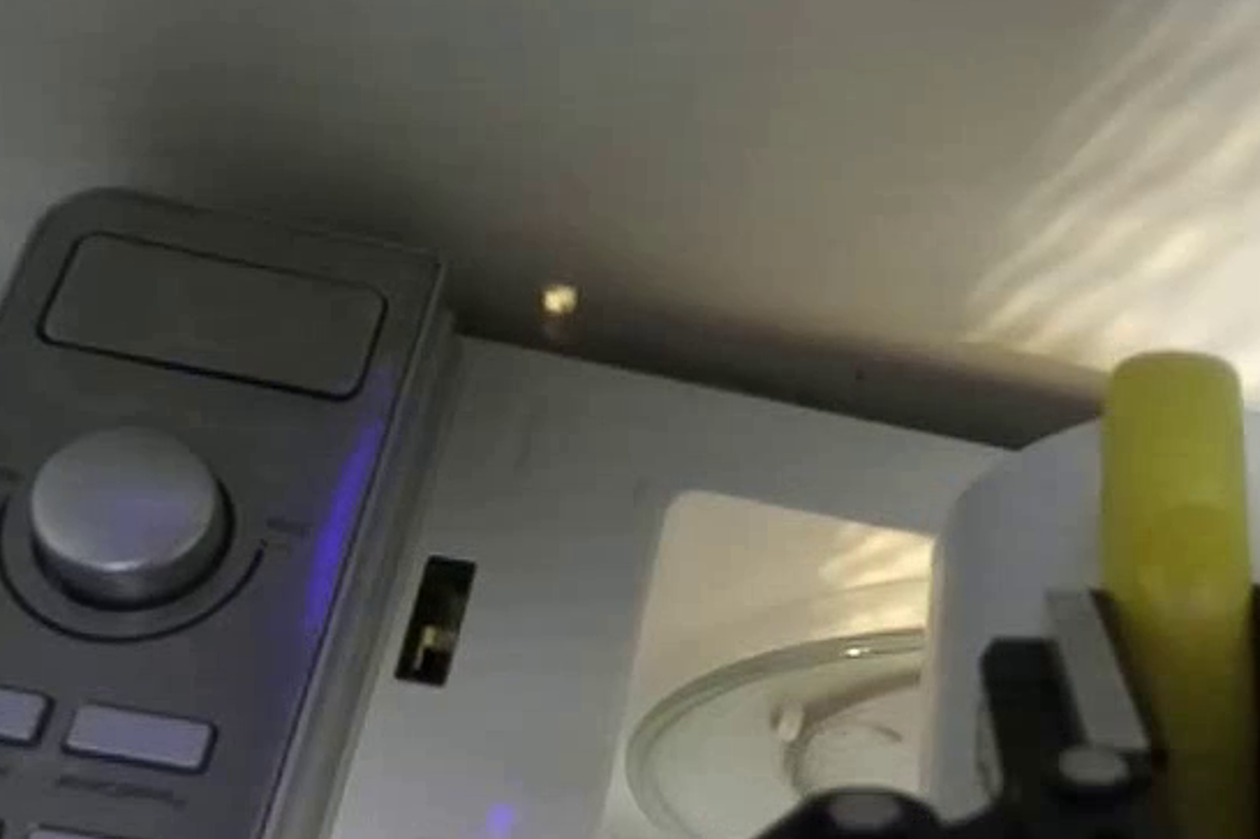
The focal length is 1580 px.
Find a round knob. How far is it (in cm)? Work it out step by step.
Position in the image: (126, 500)
Endpoints: (128, 428), (128, 606)
Span in pixels = 606 − 428 = 178 px
Real span ≈ 3.2 cm
Depth = focal length × real span ÷ span in pixels = 1580 × 3.2 ÷ 178 = 28.4 cm
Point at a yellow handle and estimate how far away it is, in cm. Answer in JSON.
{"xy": [1175, 493], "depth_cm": 17.1}
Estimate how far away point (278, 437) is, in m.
0.296
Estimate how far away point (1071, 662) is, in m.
0.150
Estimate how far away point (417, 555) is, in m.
0.320
